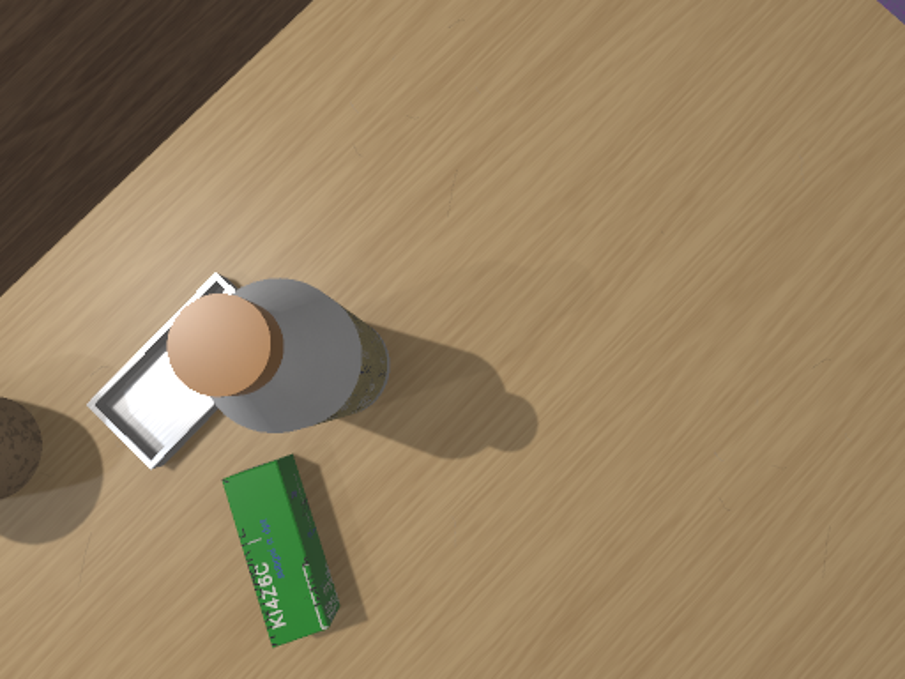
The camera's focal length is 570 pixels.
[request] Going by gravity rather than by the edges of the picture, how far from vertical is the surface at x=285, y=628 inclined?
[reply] 90°
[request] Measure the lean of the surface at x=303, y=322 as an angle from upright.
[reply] 25°
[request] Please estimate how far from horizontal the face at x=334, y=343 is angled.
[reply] 65°
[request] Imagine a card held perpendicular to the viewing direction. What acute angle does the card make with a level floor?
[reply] 5°
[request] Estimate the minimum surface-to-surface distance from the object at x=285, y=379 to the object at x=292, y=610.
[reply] 0.029 m
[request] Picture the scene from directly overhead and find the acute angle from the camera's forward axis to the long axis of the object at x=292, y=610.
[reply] 19°
